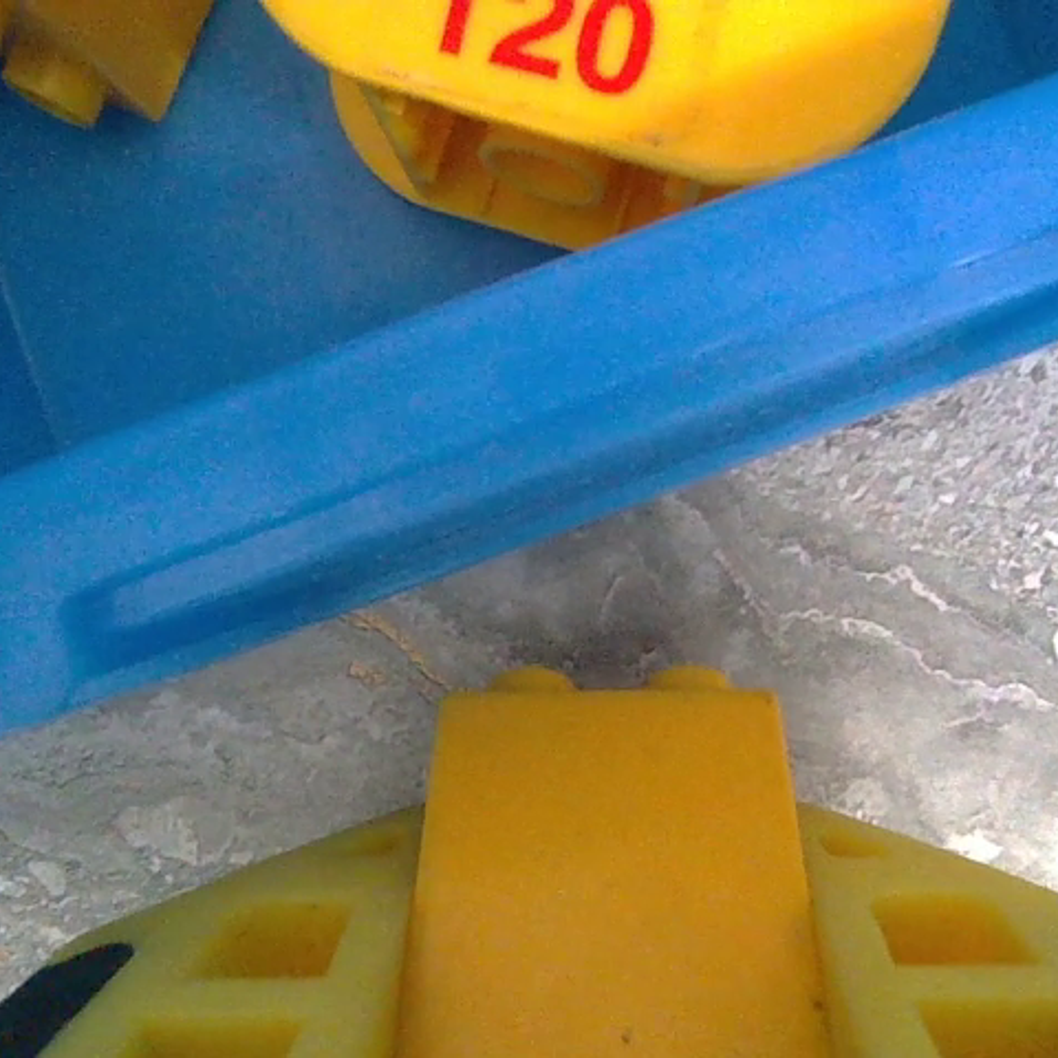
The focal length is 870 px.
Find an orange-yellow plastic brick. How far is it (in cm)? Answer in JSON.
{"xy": [611, 902], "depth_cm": 6.9}
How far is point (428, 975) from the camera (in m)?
0.065
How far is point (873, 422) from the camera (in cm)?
10.8
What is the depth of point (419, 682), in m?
0.109
